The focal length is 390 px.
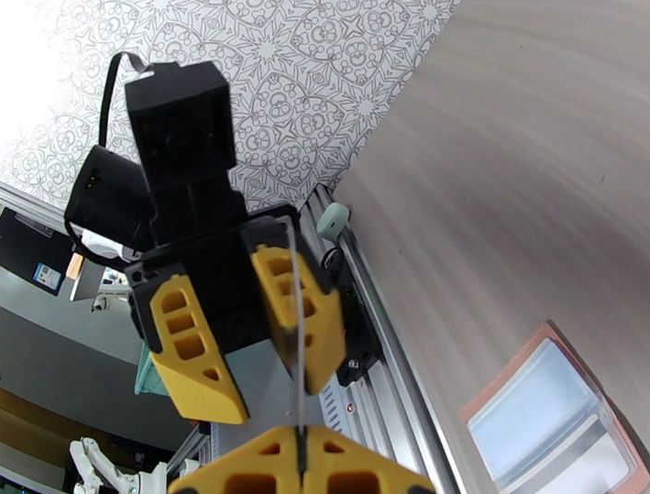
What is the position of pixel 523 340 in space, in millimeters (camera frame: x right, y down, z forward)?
(157, 72, 265)

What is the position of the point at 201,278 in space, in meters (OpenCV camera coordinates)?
(-0.062, 0.015, 0.186)

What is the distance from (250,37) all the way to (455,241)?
18.78 inches

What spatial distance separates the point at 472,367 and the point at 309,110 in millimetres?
527

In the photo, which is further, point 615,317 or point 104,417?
point 104,417

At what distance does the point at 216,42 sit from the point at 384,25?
296mm

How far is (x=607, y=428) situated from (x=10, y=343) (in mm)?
2248

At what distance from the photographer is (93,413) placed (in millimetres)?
1760

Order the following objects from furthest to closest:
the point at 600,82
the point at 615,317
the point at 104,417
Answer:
the point at 104,417 > the point at 600,82 > the point at 615,317

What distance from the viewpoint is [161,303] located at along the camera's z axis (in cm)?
14.9

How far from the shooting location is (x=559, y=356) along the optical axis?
226 millimetres

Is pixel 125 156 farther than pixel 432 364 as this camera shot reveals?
Yes

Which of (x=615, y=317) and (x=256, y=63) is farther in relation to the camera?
(x=256, y=63)

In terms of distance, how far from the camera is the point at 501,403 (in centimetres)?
25.1

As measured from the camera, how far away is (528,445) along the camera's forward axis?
0.21 metres

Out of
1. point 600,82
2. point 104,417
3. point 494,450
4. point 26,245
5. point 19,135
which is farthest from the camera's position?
point 104,417

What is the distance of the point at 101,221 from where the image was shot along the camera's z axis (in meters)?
0.21

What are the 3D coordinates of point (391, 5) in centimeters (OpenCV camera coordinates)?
(12.4, -43.3, 57.9)

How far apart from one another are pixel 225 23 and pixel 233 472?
66.0 cm

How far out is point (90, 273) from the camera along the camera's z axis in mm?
933

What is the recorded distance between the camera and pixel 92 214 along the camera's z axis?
8.26 inches

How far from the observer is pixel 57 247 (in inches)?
29.85

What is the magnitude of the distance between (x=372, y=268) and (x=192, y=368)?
372mm
